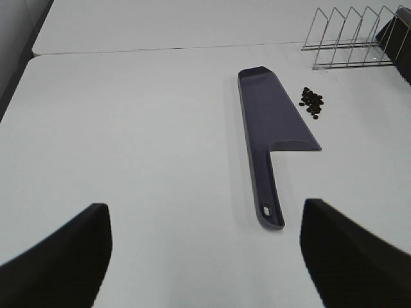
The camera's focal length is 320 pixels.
- Does the purple-grey dustpan at <269, 112> appear on the left or right relative to the tool tip?
= right
- If I'm looking through this camera, how far away is the coffee bean at <312, 102> in inches? Just the number.
= 18.7
- From the jaws, how far left or right is the coffee bean at <312, 102> in inches? Just the number. Count left as positive.
= -6.6
- How far forward is the purple-grey dustpan at <269, 112>, measured from the fingertips along where the gripper points in inches? Just the number.
= 13.0
